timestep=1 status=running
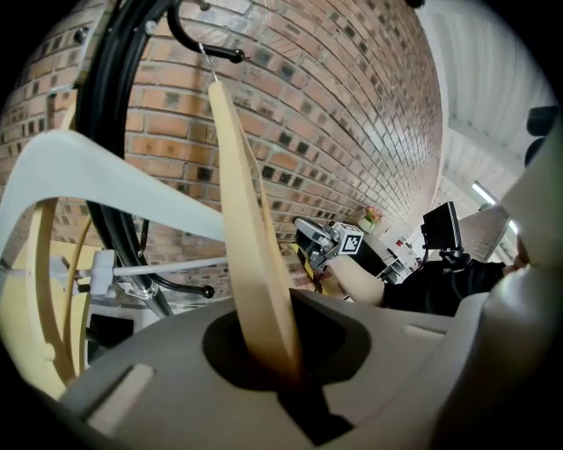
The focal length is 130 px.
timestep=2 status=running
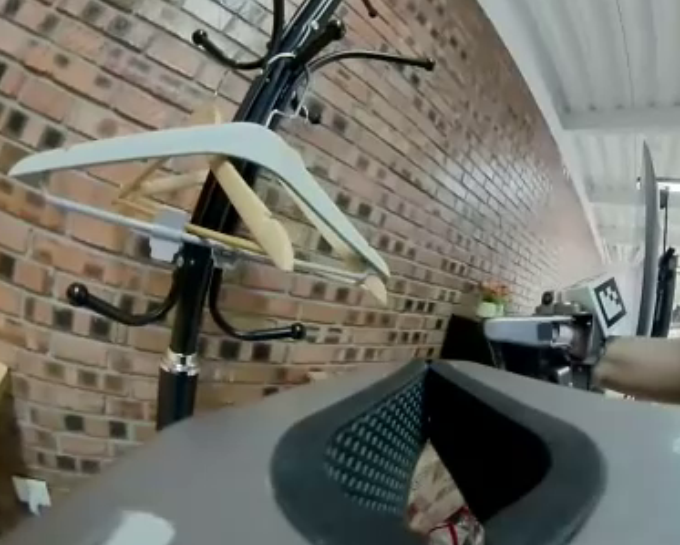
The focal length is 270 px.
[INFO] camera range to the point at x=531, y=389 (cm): 7.2
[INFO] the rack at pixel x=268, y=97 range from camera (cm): 31.1
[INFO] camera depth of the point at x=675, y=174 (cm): 143.1
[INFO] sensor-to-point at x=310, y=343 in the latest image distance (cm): 78.1
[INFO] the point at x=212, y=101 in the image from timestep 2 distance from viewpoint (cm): 51.4
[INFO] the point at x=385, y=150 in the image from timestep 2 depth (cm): 76.4
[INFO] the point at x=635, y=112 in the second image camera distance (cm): 113.9
